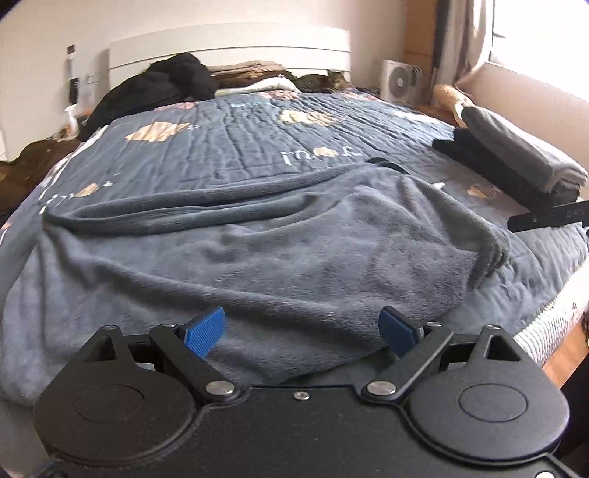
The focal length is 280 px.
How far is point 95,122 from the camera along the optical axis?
1078 mm

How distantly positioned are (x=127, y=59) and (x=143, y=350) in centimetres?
193.7

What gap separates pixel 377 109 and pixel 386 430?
1.319 meters

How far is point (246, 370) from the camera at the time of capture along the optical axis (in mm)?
184

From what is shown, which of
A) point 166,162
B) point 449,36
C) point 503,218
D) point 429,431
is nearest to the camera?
point 429,431

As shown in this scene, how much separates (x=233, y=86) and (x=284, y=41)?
604 millimetres

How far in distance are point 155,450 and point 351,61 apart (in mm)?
2281

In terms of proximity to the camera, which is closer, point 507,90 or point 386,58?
point 507,90

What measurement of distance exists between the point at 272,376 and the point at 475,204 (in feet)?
1.602

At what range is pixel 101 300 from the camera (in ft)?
0.688

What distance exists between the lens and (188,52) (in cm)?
124.8

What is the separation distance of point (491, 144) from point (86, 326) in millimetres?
808

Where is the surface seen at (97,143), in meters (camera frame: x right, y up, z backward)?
(-0.685, 0.331, -0.690)

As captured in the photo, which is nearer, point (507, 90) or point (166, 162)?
point (166, 162)

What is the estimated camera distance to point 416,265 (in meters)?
0.261

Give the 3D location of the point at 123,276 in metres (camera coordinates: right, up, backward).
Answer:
(-0.173, -0.033, -0.225)

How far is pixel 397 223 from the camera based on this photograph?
319 mm

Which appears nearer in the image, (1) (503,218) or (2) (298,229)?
(2) (298,229)

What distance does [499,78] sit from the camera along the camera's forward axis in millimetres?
1175

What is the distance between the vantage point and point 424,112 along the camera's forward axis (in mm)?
1523

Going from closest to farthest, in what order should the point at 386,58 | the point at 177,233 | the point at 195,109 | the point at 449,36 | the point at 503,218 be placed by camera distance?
1. the point at 177,233
2. the point at 503,218
3. the point at 195,109
4. the point at 449,36
5. the point at 386,58

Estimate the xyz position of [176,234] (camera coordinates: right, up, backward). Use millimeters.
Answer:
(-149, 9, -305)

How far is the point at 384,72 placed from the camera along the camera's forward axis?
1665mm
